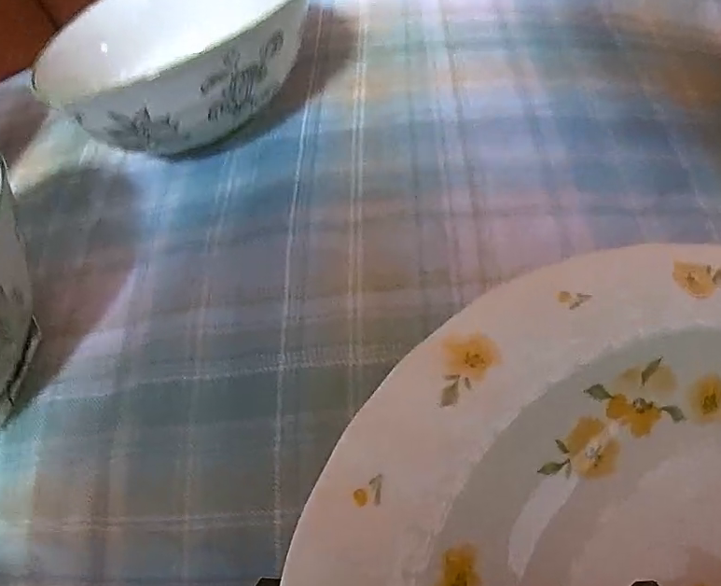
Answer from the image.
Prompt: Are the camera and pixel x=161, y=387 separated by more than 9.3 centimeters? Reply YES or NO.
Response: YES.

Prompt: What is the direct line distance between pixel x=568, y=441 and pixel x=409, y=305?
Response: 8.2 centimeters.

Prompt: How much farther into the scene does pixel x=232, y=255 lie than pixel x=568, y=441?
Response: 9.6 centimeters.

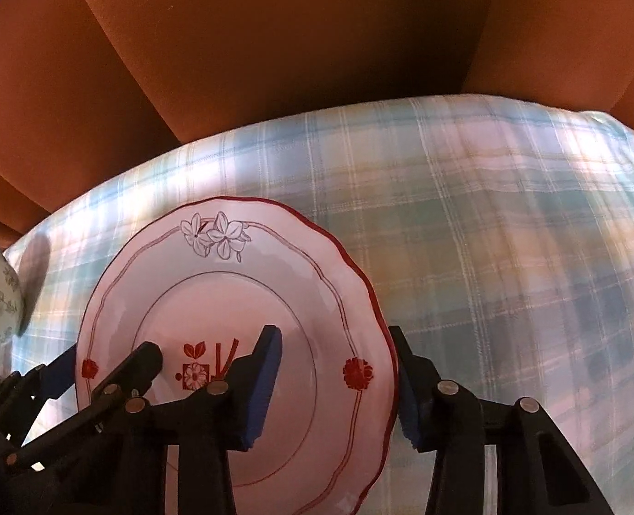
Prompt: Are the camera and pixel x=195, y=380 separated by more than 30 centimeters? Reply YES or NO.
Response: NO.

Prompt: What is the direct line distance between pixel x=476, y=58 and pixel x=402, y=201?
Response: 13.3 centimeters.

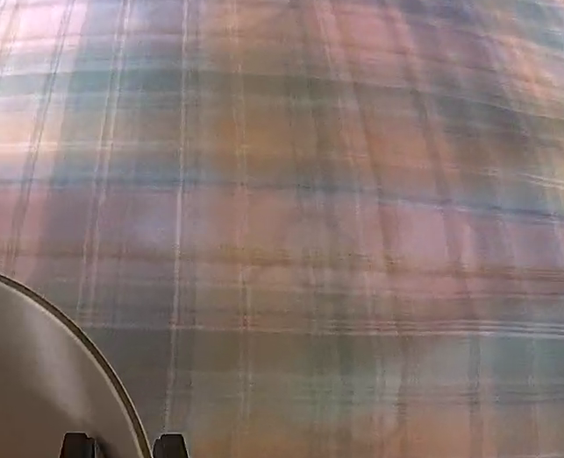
Prompt: Are the camera and pixel x=533, y=318 separated by more than 40 centimeters? Reply YES or NO.
Response: NO.

Prompt: What is the direct line distance between pixel x=291, y=286 and pixel x=417, y=151?
Response: 9.3 centimeters.

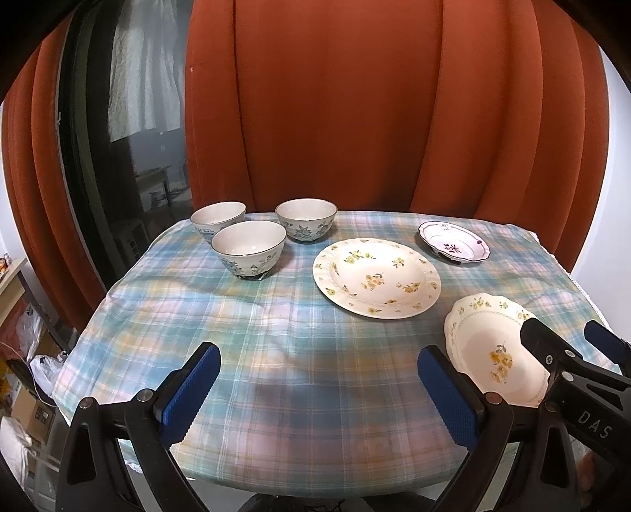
Prompt: Are the camera and pixel x=312, y=404 separated by more than 10 centimeters? Reply YES or NO.
Response: YES.

Prompt: What is the direct line distance between pixel x=239, y=139 and pixel x=430, y=204?
Response: 51.8 centimeters.

